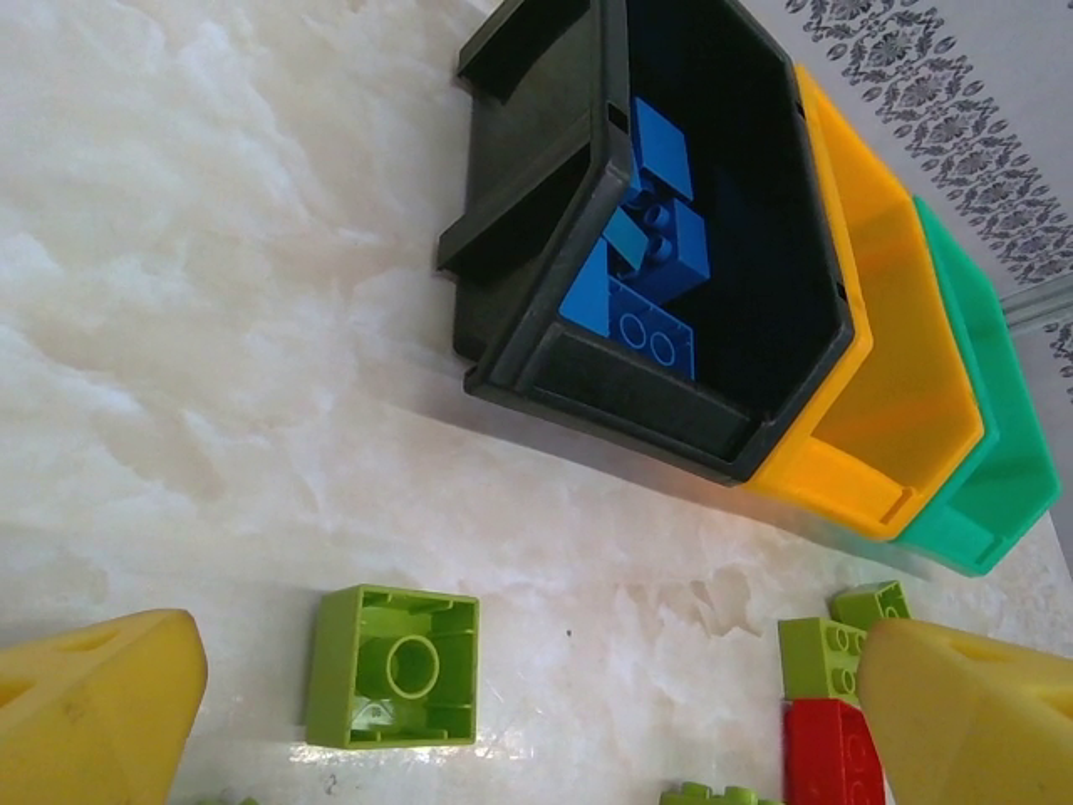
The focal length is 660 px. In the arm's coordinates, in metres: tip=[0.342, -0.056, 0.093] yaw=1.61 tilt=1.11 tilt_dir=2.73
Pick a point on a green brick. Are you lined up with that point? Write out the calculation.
Green brick: pixel (394, 666)
Spot straight below the gripper: (330, 677)
Offset right in the picture ≈ 0.017 m
Offset up in the picture ≈ 0.003 m
Picture right, in the arm's axes = (cos(yaw), sin(yaw)) = (cos(1.61), sin(1.61)) = (-0.039, 0.999)
Picture up, in the arm's axes = (-sin(yaw), cos(yaw)) = (-0.999, -0.039)
Move = offset right · picture right + offset up · picture up = 0.017 · (-0.039, 0.999) + 0.003 · (-0.999, -0.039) = (-0.004, 0.017) m
Target = tip + move = (0.342, -0.056) + (-0.004, 0.017) = (0.338, -0.039) m
Length of the move = √((-0.004)² + 0.017²) = 0.017 m
Lined up (within 0.02 m)? 0.017 < 0.02, so yes
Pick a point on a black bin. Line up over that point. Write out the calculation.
Black bin: pixel (522, 220)
Spot straight below the gripper: (330, 677)
Offset right in the picture ≈ 0.024 m
Offset up in the picture ≈ 0.118 m
Picture right, in the arm's axes = (cos(yaw), sin(yaw)) = (cos(1.61), sin(1.61)) = (-0.039, 0.999)
Picture up, in the arm's axes = (-sin(yaw), cos(yaw)) = (-0.999, -0.039)
Move = offset right · picture right + offset up · picture up = 0.024 · (-0.039, 0.999) + 0.118 · (-0.999, -0.039) = (-0.119, 0.019) m
Target = tip + move = (0.342, -0.056) + (-0.119, 0.019) = (0.223, -0.037) m
Length of the move = √((-0.119)² + 0.019²) = 0.121 m
Lined up already (within 0.02 m)? 0.121 ≥ 0.02, so no
